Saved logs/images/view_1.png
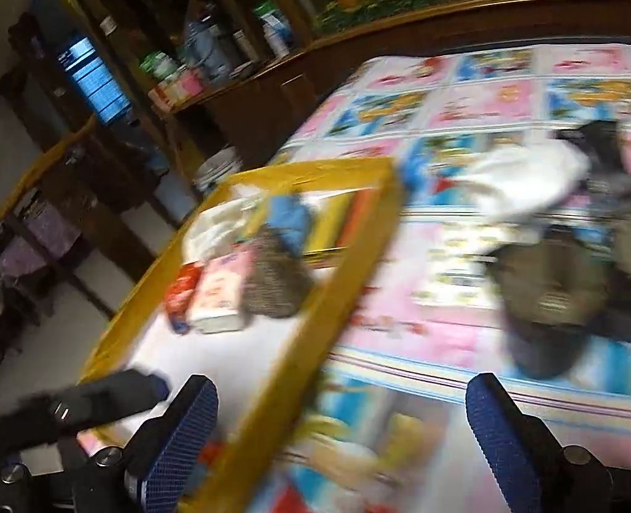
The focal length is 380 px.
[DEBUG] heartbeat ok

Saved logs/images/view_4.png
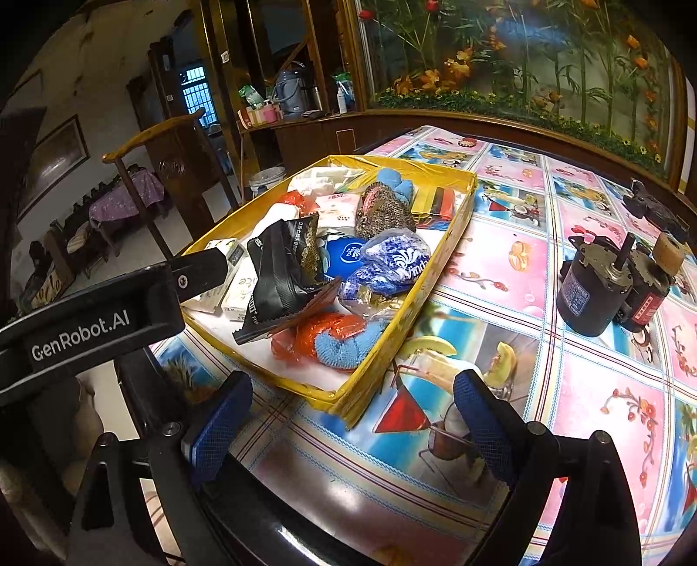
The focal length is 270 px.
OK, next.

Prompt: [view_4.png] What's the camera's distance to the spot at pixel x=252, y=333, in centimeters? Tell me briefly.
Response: Looks like 15.1 centimeters.

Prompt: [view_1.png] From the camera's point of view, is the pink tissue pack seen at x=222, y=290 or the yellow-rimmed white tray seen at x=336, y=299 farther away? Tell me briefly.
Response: Probably the pink tissue pack.

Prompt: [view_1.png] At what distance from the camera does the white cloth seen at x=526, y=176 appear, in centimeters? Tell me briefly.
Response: 23.2 centimeters, roughly.

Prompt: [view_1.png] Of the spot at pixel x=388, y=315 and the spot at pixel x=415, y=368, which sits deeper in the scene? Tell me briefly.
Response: Probably the spot at pixel x=388, y=315.

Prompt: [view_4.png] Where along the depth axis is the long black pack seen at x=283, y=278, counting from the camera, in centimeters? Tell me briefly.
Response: I'd say 15.6 centimeters.

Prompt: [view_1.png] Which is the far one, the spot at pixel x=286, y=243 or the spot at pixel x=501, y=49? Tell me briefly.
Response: The spot at pixel x=501, y=49 is more distant.

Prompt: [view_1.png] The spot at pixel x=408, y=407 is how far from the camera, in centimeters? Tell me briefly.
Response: It's roughly 20.3 centimeters from the lens.

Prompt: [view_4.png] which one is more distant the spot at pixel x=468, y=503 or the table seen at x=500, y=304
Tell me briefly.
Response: The table seen at x=500, y=304 is further away.

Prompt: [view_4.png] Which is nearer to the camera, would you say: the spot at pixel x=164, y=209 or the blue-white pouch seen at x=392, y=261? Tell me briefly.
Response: The blue-white pouch seen at x=392, y=261 is the nearer one.

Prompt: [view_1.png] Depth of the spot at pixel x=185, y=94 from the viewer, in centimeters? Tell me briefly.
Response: Around 186.5 centimeters.

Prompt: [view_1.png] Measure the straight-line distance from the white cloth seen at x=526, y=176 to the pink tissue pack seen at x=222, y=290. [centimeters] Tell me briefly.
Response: ~26.0 centimeters

